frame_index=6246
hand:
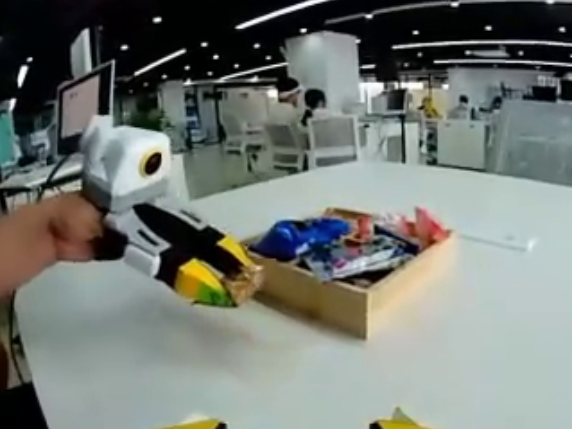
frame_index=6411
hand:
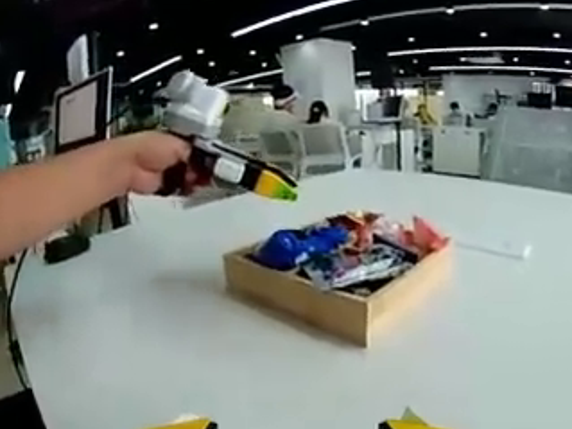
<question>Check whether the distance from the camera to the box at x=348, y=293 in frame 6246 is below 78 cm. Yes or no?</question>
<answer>Yes</answer>
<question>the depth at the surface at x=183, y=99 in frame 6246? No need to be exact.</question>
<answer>527 cm</answer>
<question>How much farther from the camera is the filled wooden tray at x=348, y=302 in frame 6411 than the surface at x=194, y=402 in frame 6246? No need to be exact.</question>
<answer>7 cm</answer>
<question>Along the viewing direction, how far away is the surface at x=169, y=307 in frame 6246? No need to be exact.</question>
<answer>39 cm</answer>
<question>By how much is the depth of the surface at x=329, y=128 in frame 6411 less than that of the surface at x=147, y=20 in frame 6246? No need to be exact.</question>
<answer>139 cm</answer>
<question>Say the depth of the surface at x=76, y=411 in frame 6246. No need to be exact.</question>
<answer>23 cm</answer>
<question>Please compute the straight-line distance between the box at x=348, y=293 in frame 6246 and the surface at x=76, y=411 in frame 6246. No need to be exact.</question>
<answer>25 cm</answer>
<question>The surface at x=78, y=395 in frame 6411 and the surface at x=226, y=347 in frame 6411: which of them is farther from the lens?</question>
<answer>The surface at x=226, y=347 in frame 6411</answer>
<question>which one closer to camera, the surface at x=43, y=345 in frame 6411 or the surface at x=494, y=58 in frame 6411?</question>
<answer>The surface at x=43, y=345 in frame 6411</answer>
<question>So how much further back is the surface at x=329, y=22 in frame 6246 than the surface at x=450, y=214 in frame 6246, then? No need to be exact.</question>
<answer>456 cm</answer>
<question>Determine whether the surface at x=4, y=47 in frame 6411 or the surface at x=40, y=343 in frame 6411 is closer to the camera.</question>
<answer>The surface at x=40, y=343 in frame 6411</answer>
